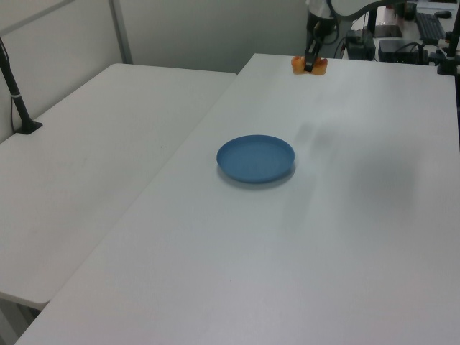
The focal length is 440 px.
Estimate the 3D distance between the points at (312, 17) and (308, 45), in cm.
8.8
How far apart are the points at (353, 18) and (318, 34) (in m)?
0.177
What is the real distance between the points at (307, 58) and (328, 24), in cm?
11.5
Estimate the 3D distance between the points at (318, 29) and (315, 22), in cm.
2.1
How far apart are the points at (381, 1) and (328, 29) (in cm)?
22.6
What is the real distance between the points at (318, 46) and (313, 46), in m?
0.033
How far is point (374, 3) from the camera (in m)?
0.956
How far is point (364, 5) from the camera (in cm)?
96.6
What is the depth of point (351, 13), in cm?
98.7
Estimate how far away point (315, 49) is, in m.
1.214
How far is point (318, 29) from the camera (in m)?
1.161
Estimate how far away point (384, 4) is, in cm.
95.0
